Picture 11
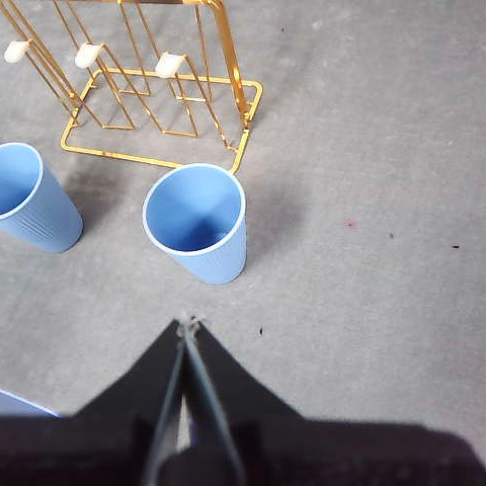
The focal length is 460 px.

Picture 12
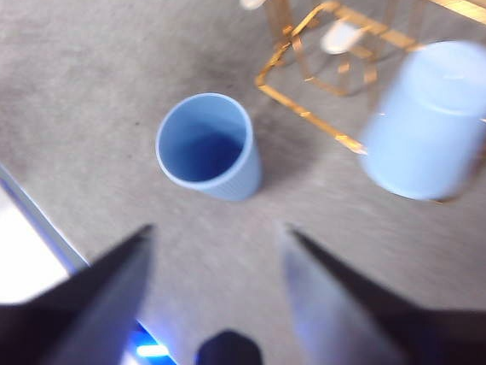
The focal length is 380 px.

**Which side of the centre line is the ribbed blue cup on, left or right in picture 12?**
right

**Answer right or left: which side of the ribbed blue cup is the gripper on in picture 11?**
right

